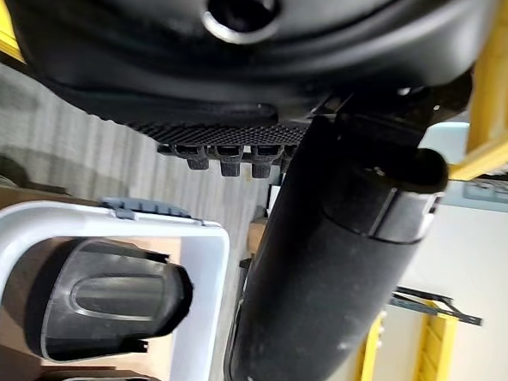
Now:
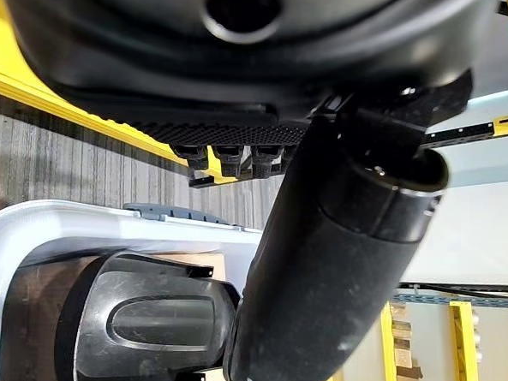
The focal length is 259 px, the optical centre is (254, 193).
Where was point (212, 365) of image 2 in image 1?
[154, 333]
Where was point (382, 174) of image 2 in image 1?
on the gripper
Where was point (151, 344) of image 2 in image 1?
[105, 313]
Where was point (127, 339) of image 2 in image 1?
[85, 308]
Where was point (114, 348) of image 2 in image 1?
[73, 315]
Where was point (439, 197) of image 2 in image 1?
on the gripper
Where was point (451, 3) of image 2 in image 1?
on the gripper
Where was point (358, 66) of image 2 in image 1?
on the gripper
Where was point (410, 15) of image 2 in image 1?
on the gripper
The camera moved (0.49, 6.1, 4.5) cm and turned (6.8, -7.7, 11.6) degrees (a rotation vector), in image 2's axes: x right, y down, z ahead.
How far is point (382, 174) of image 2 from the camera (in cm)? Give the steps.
Match in image 1: it moves with the camera, so can't triangulate
Depth ≈ 4.8 cm
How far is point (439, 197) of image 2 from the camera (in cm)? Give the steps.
Match in image 1: it moves with the camera, so can't triangulate
Depth ≈ 4.9 cm
